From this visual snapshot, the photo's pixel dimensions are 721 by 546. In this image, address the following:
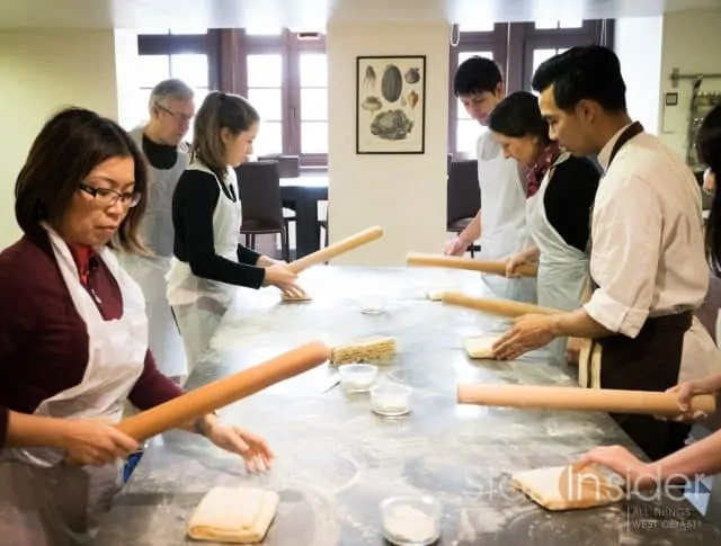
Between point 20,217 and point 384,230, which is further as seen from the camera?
point 384,230

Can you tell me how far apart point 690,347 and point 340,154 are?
281cm

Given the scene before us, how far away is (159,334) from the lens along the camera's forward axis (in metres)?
3.47

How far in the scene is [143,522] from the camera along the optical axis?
1142mm

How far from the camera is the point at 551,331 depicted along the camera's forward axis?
1.74 meters

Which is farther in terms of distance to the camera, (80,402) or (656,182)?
(656,182)

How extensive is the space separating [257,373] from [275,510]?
0.21m

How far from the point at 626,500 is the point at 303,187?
4.68 m

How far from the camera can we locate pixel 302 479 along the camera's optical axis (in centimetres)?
130

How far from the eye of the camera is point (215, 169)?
8.27ft

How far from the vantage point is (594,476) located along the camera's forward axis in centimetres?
124

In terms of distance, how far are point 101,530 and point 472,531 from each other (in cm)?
54

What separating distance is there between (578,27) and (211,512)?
7130 mm

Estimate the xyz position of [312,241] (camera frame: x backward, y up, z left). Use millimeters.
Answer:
(-5750, 236, 359)

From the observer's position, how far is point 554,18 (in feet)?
14.5

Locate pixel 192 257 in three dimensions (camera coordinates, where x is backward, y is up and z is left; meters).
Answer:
(-2.46, 0.05, 0.54)

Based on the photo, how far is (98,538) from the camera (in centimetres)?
110

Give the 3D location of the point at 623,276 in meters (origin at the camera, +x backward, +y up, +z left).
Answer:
(-1.58, -0.01, -0.54)

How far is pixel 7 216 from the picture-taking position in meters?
4.72

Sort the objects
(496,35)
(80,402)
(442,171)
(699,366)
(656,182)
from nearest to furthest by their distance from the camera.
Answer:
1. (80,402)
2. (656,182)
3. (699,366)
4. (442,171)
5. (496,35)

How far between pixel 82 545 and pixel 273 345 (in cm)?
86

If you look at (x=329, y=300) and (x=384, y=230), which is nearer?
(x=329, y=300)

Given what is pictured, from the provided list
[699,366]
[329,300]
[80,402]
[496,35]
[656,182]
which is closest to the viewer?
[80,402]
